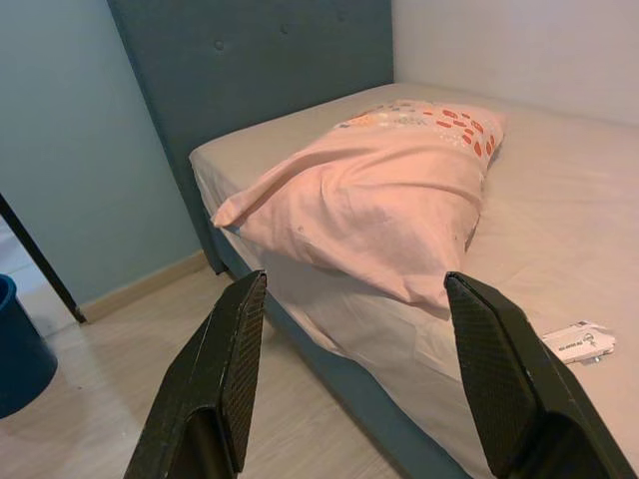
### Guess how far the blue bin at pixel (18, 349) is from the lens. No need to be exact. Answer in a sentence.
Measured from the camera, the blue bin at pixel (18, 349) is 969 millimetres away.

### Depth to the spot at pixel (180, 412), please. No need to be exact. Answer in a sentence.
The scene depth at the spot at pixel (180, 412) is 66 millimetres.

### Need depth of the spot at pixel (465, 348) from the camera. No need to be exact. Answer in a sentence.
The estimated depth of the spot at pixel (465, 348) from the camera is 101 millimetres.

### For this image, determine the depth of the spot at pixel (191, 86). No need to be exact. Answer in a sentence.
The range from the camera to the spot at pixel (191, 86) is 1062 millimetres.

